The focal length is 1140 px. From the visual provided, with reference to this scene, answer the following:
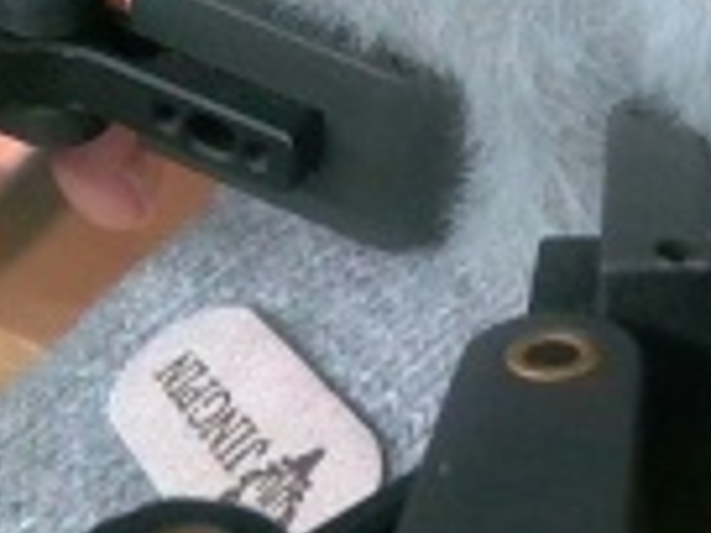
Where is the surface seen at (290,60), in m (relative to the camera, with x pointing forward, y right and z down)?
(0.120, -0.006, -0.021)

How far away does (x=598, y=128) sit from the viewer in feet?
0.34

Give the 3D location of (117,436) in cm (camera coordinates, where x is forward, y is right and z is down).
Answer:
(11.4, -2.0, 1.5)

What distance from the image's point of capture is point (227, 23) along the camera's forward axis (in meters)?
0.12

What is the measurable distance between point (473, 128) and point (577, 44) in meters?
0.01

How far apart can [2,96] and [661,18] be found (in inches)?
2.57

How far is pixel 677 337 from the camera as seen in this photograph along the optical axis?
0.237 feet

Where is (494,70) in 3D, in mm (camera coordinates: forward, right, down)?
(110, 13, -19)

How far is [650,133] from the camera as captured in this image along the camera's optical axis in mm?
90

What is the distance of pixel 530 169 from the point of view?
0.10 m

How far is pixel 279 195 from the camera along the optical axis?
0.12 m

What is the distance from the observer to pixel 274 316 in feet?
0.38

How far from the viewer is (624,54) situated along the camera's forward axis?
0.344ft

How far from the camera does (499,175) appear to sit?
0.341 ft

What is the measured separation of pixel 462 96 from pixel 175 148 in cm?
3.3
